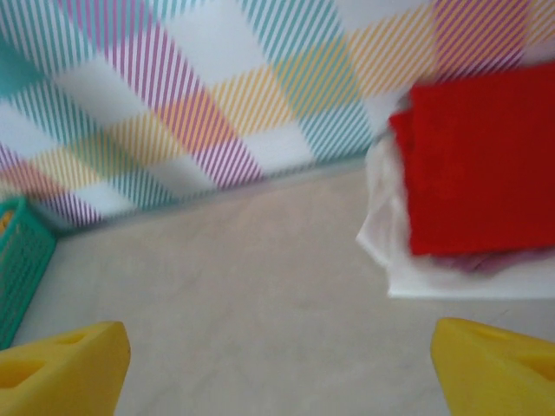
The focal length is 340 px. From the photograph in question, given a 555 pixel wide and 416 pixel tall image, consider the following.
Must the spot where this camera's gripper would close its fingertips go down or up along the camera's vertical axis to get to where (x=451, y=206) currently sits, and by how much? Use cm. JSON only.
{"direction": "up", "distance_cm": 3.8}

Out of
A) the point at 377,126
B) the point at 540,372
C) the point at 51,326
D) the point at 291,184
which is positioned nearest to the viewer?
the point at 540,372

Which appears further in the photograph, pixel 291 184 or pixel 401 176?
pixel 291 184

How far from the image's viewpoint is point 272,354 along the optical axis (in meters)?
0.375

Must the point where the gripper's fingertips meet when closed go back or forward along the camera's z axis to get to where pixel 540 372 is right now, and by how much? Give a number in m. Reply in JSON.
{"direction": "back", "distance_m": 0.023}

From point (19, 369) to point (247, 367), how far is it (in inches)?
13.38

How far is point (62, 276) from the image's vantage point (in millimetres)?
608

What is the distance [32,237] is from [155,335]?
34.4cm

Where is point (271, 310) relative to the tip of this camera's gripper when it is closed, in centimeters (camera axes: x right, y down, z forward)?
(-0.3, 8.6, 31.2)

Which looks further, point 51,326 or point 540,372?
point 51,326

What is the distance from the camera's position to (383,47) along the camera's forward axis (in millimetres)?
371

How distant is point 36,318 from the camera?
0.576 meters

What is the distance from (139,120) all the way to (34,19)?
15.2cm

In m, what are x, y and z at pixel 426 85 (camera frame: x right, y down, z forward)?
(0.182, -0.147, 0.402)

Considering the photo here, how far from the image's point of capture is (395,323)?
1.118ft

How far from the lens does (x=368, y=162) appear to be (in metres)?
0.449

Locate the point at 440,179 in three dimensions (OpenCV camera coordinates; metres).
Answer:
(0.174, -0.031, 0.352)

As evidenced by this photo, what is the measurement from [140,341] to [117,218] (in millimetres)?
283

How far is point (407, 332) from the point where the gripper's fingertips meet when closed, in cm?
28.5

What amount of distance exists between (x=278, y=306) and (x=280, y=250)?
75mm

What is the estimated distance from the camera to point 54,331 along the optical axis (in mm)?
541

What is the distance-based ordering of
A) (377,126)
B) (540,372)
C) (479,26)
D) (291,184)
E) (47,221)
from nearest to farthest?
1. (540,372)
2. (479,26)
3. (377,126)
4. (291,184)
5. (47,221)

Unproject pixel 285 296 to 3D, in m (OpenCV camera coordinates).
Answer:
(0.015, 0.105, 0.407)

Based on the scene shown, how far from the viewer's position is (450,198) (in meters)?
0.341

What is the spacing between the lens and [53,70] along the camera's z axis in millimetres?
412

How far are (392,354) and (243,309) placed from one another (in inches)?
7.07

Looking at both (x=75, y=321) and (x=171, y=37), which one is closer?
(x=171, y=37)
